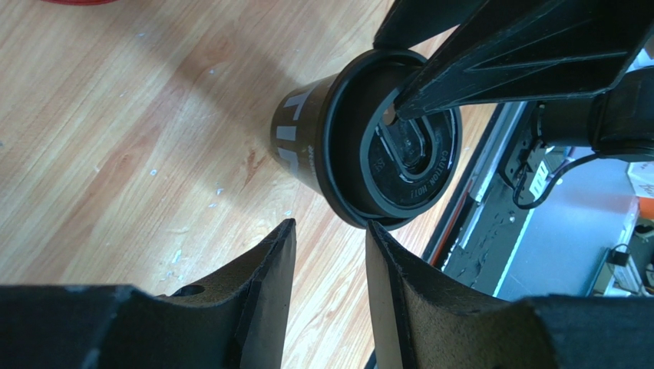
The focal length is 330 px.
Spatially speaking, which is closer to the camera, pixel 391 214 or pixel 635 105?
pixel 391 214

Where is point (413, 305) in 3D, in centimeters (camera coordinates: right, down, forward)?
(1.6, 2.3, 6.4)

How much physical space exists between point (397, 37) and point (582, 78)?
0.250 feet

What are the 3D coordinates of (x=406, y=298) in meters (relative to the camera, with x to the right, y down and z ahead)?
(0.016, 0.024, 0.071)

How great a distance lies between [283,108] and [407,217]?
102 mm

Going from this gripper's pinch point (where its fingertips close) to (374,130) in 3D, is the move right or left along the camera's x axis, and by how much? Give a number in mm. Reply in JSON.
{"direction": "right", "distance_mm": 19}

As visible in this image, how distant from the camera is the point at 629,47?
0.101 m

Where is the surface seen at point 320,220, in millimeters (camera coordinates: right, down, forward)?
(-9, 26, 264)

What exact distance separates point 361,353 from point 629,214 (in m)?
0.758

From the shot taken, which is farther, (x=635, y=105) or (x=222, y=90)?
(x=635, y=105)

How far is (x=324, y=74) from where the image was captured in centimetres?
24.7

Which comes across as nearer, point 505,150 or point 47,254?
point 47,254

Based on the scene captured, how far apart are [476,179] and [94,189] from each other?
0.364 m

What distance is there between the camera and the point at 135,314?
0.033 meters

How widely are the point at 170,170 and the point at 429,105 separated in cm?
15.1

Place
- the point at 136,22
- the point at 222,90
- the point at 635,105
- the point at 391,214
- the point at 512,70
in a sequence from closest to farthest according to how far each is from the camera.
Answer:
the point at 512,70 < the point at 391,214 < the point at 136,22 < the point at 222,90 < the point at 635,105

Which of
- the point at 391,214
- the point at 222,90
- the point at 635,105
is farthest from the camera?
the point at 635,105

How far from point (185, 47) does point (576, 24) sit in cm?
18.8

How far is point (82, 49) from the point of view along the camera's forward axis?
16.6 cm

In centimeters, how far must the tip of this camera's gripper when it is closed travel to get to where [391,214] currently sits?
2.9

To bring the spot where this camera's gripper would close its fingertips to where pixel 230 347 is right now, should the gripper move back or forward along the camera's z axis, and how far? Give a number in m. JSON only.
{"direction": "back", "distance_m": 0.092}

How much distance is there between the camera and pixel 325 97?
147mm

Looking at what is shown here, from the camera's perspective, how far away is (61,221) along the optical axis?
17.1 centimetres

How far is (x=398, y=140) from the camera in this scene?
155 mm

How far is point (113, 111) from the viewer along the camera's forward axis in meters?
0.177

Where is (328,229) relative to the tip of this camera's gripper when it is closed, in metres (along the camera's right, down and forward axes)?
(-0.002, 0.015, 0.120)

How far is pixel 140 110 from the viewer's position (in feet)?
0.604
